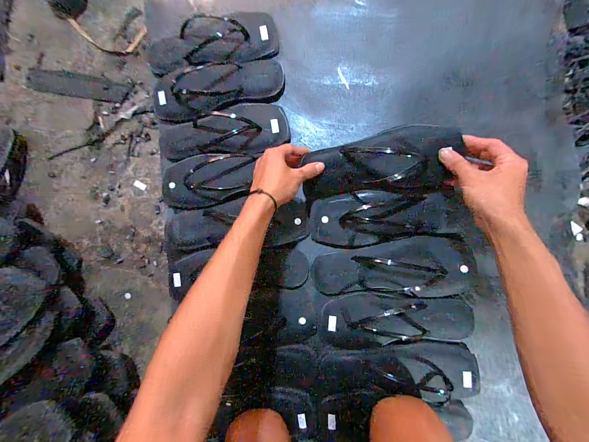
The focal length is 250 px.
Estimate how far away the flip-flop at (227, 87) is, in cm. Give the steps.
Edges: (153, 103), (283, 72)
True span ≈ 25.1 cm
Span in the image = √((283 − 153)² + (103 − 72)²) = 134 px
Depth = focal length × true span ÷ span in the image = 250 × 25.1 ÷ 134 = 46.8 cm
